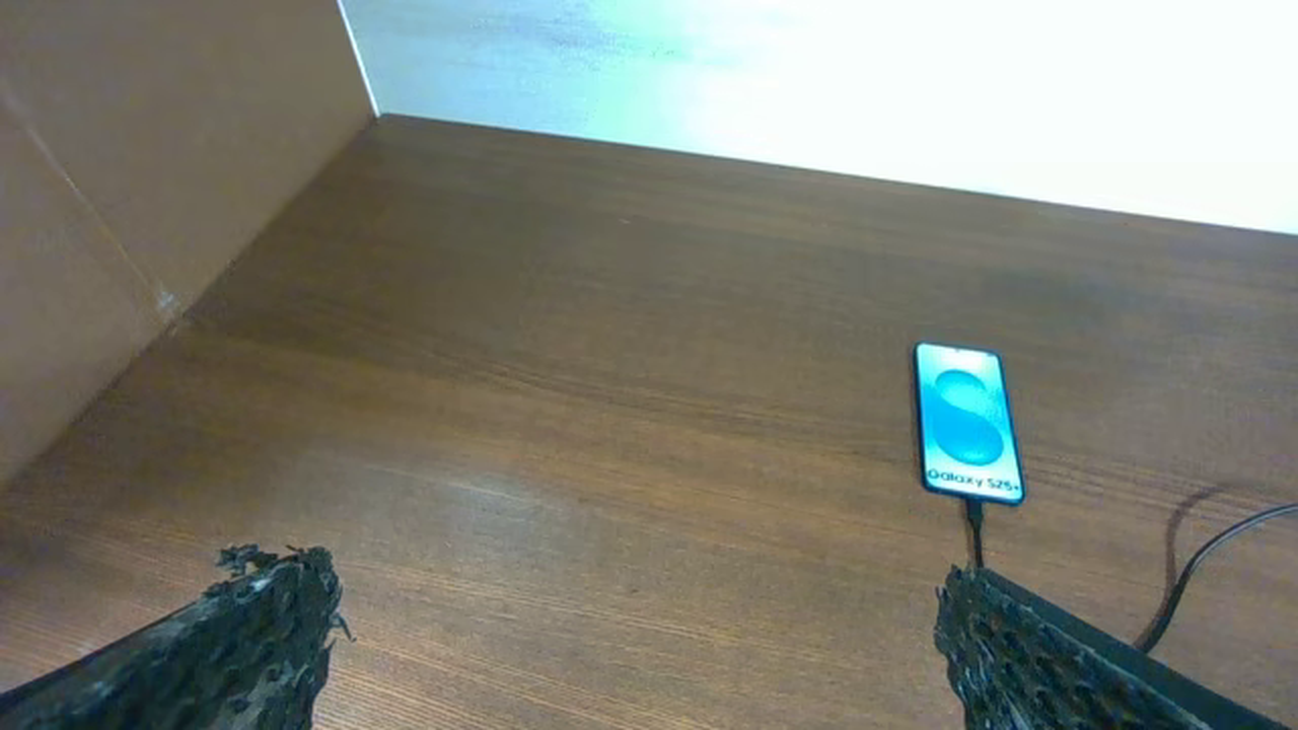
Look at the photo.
Input: Any idea how wide the phone at column 966, row 422 is (cm)? Just the number.
Output: 7.9
Input: camera to the phone at column 966, row 422 distance pls
Report lengths in cm. Just the number.
Output: 55.0
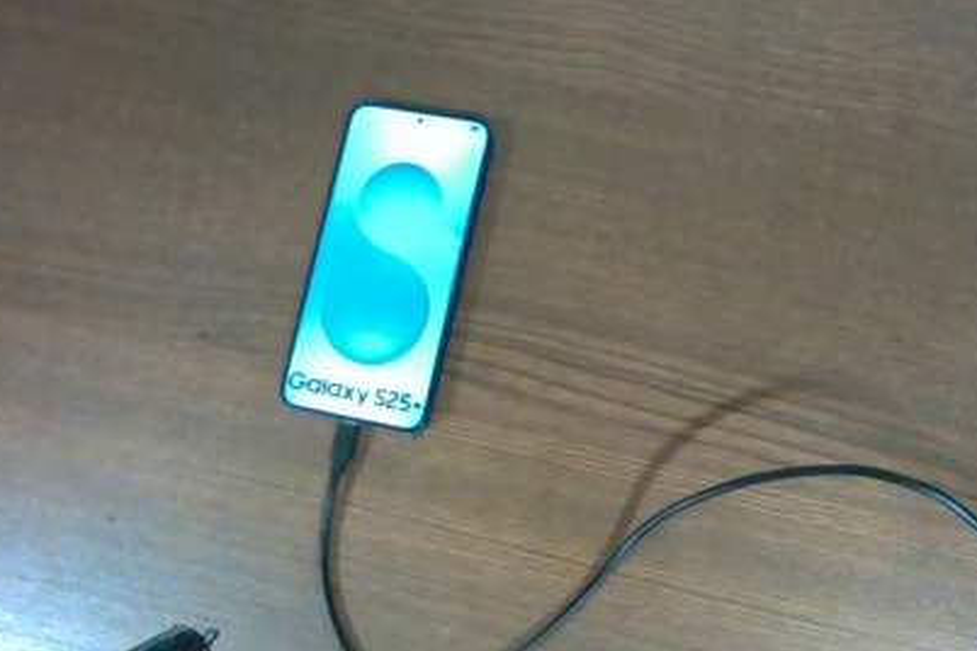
Input: camera to the phone at column 375, row 316 distance pls
Report lengths in cm. Just the number.
Output: 38.4
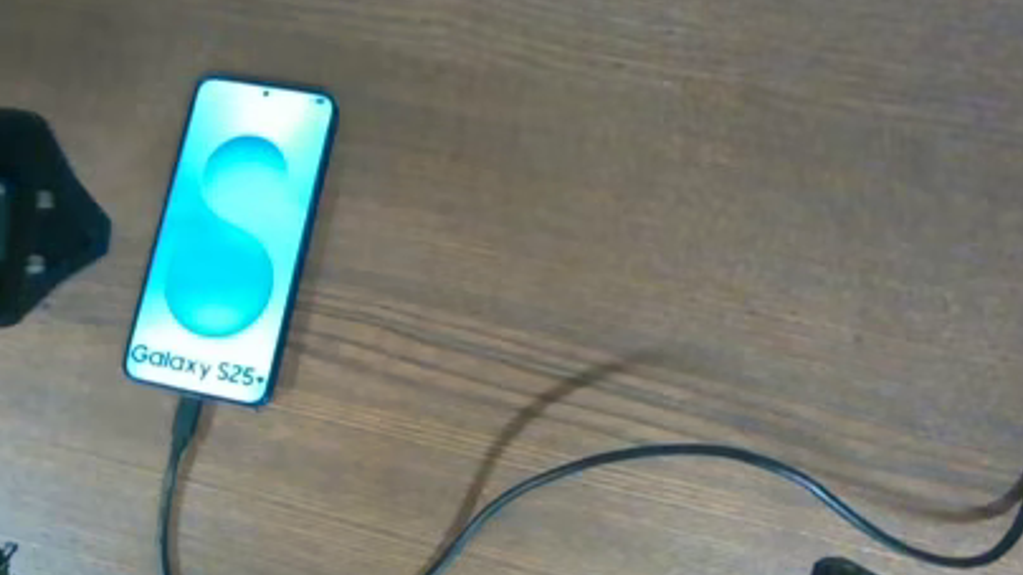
Input: camera to the phone at column 259, row 127 distance pls
Report lengths in cm. Just the number.
Output: 41.3
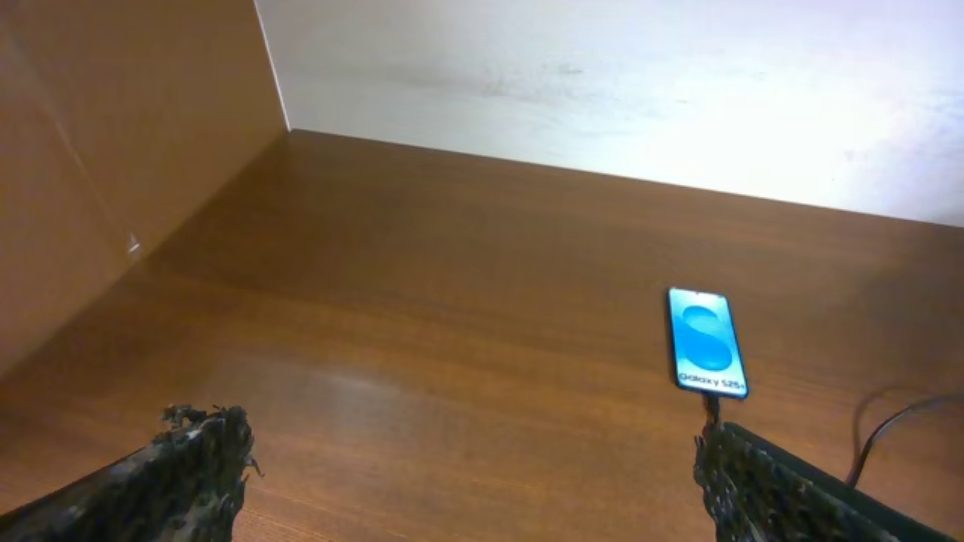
Input: camera to the phone at column 711, row 374 distance pls
Report lengths in cm. Just the number.
Output: 54.2
